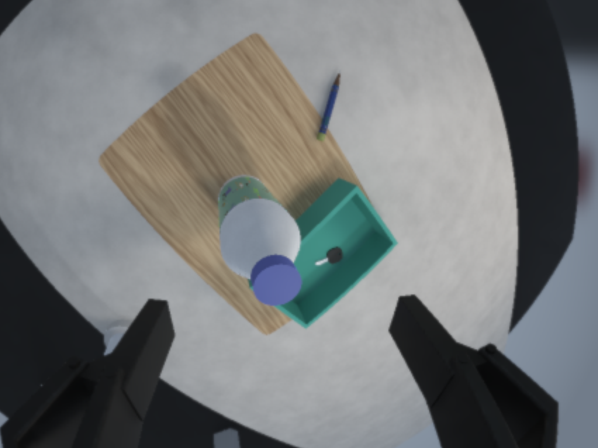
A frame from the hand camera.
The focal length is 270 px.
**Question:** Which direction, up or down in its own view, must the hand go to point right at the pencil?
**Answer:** Direction: up.

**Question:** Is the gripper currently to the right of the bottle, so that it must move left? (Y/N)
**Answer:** Y

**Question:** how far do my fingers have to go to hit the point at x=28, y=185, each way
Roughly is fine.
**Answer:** To get to the point at x=28, y=185: 36 centimeters to the left, 3 centimeters up and 19 centimeters forward.

